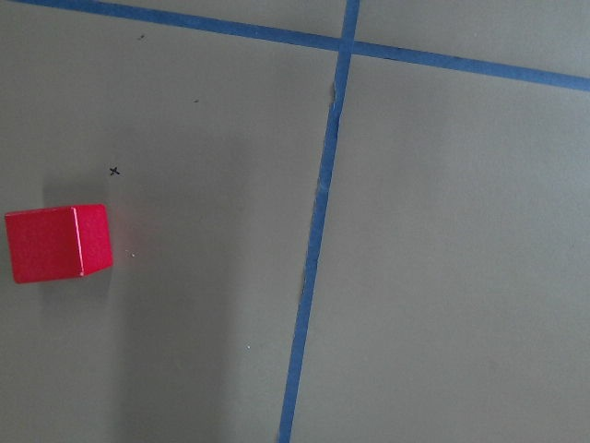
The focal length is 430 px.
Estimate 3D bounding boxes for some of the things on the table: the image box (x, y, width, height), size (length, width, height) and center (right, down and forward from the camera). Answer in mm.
red cube: [5, 204, 107, 79], [55, 49, 48], [-171, 14, 319] mm

